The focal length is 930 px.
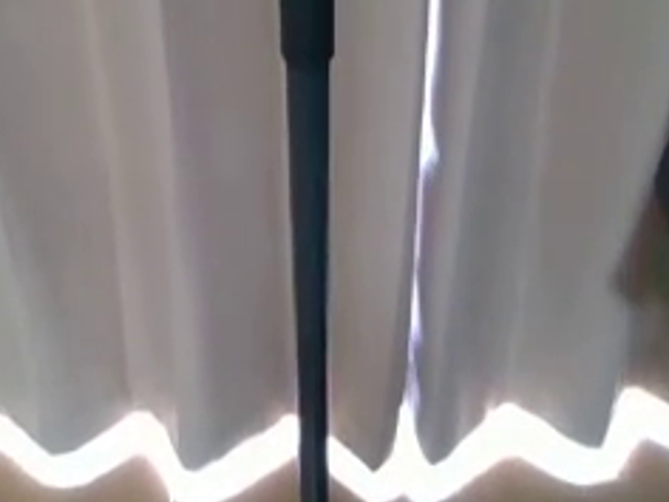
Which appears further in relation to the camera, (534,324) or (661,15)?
(534,324)

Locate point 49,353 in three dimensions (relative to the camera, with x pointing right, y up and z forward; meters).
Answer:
(-0.311, -0.111, 0.984)

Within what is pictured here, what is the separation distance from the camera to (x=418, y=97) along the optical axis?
0.743 meters

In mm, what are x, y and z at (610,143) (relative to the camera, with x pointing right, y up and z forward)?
(229, 91, 786)

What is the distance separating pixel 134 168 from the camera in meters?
0.795

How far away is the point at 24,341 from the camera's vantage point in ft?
3.170

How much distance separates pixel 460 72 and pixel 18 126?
378mm

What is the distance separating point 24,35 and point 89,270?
0.266m

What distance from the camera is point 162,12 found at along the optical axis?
0.694m

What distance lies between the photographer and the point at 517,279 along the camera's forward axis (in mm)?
899

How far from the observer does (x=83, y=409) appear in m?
1.052

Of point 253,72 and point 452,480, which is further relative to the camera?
point 452,480

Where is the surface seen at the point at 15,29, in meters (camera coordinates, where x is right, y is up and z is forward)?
(-0.256, 0.177, 0.709)

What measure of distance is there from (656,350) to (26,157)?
656 millimetres

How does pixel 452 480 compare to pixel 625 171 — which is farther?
pixel 452 480

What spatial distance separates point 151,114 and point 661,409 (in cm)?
65.7

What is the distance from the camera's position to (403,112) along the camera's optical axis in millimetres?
753

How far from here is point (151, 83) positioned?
28.98 inches

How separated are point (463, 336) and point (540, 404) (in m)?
0.155

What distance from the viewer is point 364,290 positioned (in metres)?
0.898

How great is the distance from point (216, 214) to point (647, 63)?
387 millimetres
